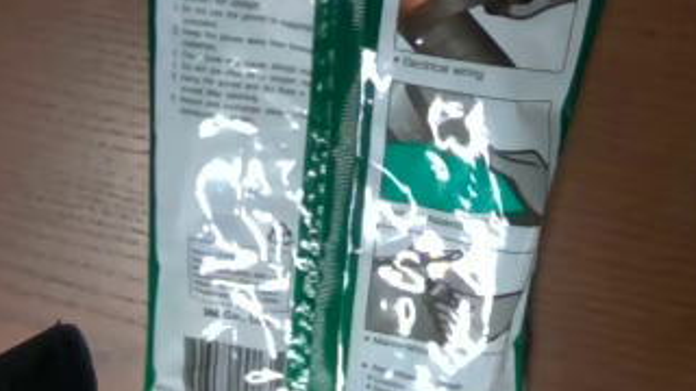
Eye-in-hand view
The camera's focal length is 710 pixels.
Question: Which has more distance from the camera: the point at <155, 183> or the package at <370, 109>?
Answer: The point at <155, 183>

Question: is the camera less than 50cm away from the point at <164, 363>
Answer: Yes

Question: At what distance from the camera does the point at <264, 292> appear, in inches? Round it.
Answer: 10in

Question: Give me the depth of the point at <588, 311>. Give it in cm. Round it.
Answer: 25cm

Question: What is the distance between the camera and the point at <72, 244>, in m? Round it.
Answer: 0.26m

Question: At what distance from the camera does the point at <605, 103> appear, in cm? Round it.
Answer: 22cm

